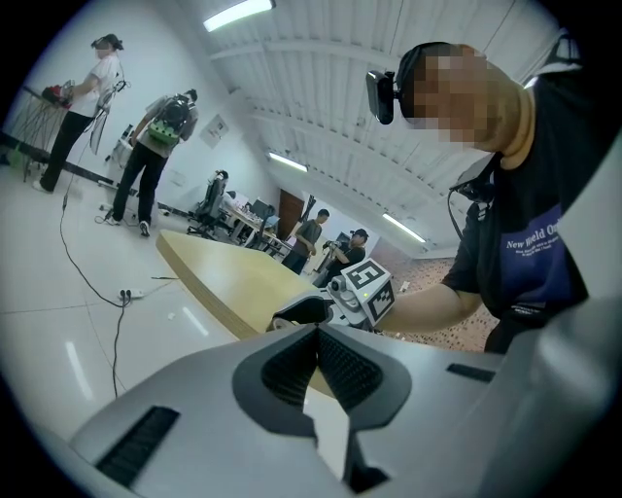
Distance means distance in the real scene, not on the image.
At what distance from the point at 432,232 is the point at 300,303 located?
4105 mm

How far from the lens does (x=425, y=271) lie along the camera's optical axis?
3193 millimetres

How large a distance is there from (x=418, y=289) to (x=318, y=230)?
288.3 cm

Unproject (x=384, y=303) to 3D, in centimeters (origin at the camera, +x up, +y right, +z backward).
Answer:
(-8.6, 11.2, -21.3)

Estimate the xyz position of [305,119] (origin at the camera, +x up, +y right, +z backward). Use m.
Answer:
(2.441, -0.157, -2.203)

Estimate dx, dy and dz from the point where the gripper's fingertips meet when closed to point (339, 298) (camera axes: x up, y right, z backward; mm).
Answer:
(-23, 32, -114)

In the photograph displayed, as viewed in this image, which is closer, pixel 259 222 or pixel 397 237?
pixel 259 222

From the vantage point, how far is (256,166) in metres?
3.874

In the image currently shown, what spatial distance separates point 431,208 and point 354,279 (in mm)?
3313

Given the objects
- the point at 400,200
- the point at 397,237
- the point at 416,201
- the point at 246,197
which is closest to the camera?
the point at 416,201

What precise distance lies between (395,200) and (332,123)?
2100 mm

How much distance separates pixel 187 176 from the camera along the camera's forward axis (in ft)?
7.271

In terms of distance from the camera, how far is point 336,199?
13.684ft

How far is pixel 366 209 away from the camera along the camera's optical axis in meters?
4.031

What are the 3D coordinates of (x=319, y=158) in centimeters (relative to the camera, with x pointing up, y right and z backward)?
(222.5, 12.6, -321.5)

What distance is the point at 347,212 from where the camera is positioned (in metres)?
4.196

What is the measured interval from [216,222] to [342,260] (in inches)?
82.91

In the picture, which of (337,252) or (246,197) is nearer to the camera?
(337,252)

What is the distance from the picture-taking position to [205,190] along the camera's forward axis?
2794mm

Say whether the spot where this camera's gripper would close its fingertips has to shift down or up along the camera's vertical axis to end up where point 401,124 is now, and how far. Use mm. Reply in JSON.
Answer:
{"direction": "up", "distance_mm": 1696}

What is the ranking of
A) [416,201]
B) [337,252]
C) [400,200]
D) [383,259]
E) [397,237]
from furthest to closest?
[383,259] → [397,237] → [400,200] → [416,201] → [337,252]

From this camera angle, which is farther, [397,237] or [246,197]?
[397,237]

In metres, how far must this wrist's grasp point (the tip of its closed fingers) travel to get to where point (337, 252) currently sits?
1.888

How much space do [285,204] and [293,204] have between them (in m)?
0.356

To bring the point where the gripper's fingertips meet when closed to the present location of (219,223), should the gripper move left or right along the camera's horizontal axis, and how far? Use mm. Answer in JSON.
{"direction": "left", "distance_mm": 1607}

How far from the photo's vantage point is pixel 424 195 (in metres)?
2.057

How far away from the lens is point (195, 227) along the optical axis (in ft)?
8.256
